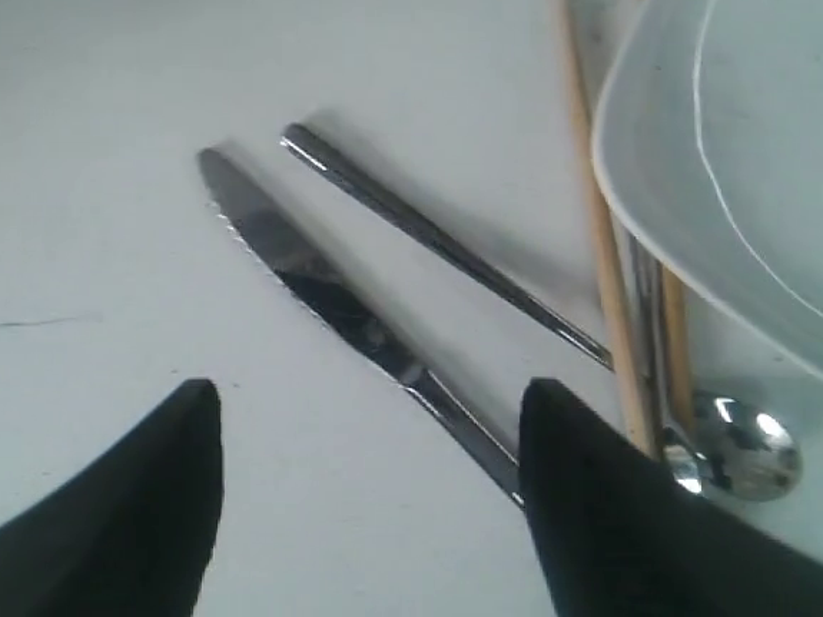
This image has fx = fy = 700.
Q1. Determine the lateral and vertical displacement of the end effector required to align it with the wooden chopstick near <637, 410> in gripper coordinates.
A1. It's 88 millimeters to the right and 60 millimeters down in the gripper's frame.

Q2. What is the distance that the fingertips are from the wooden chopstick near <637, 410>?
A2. It measures 144 millimeters.

